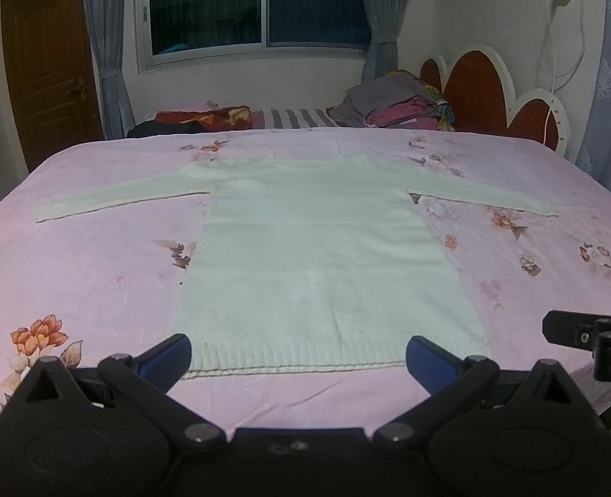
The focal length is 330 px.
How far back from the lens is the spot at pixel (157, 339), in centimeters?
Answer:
34.0
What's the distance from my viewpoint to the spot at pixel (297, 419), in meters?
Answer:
0.276
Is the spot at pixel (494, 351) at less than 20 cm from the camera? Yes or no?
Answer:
no
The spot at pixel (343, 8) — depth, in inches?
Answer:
72.4
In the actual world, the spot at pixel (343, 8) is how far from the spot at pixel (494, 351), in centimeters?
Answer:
234.3
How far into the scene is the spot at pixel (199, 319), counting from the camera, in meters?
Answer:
0.368
